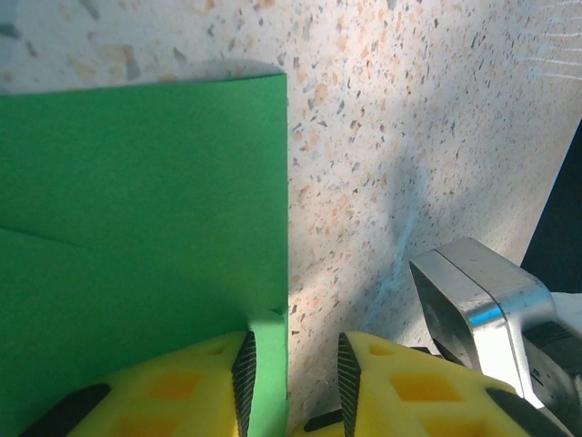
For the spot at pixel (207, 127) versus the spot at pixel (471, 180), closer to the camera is the spot at pixel (207, 127).
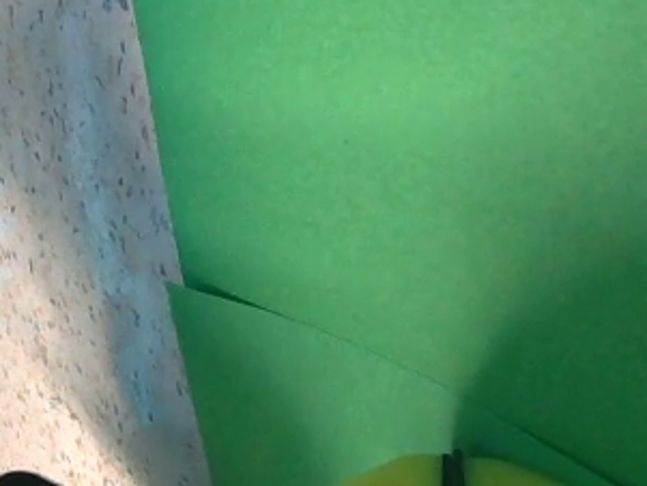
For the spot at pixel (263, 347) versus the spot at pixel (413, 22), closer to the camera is the spot at pixel (413, 22).
